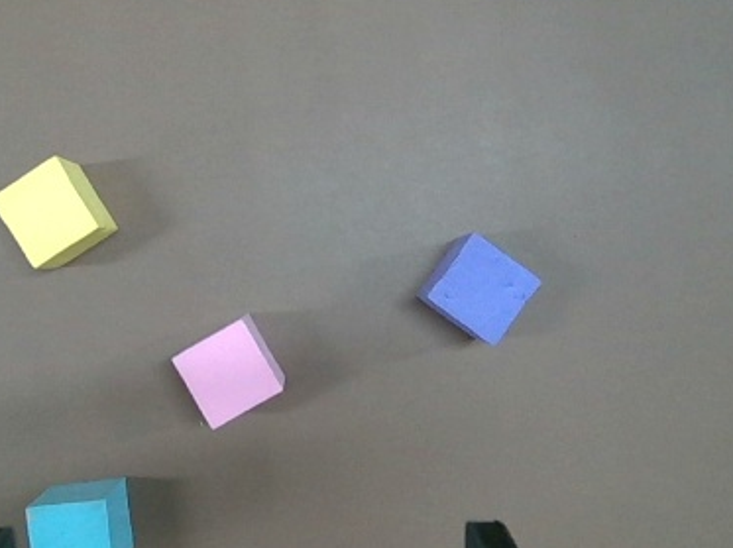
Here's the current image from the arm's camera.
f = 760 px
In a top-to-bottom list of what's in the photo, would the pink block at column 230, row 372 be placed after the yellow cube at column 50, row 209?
Yes
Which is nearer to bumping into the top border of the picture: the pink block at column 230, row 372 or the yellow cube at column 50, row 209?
The yellow cube
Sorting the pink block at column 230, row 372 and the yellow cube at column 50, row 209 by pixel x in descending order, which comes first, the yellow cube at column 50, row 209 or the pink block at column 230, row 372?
The pink block
